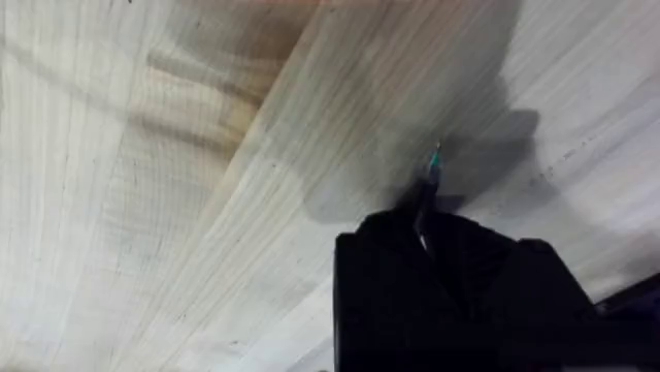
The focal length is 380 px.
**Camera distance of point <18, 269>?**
around 0.229 m

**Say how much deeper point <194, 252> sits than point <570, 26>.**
around 0.085 m

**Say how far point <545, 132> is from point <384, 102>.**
around 0.078 m

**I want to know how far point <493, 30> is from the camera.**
around 0.138 m

